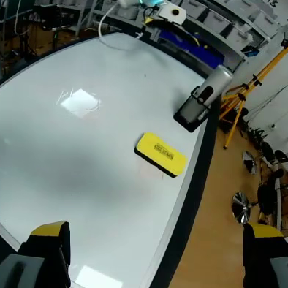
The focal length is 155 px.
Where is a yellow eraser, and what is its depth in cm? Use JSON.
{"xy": [160, 154], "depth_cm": 31.6}
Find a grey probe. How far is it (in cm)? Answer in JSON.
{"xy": [211, 85], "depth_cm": 31.9}
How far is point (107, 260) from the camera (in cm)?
20.3
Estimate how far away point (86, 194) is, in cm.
24.1
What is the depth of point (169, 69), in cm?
56.8
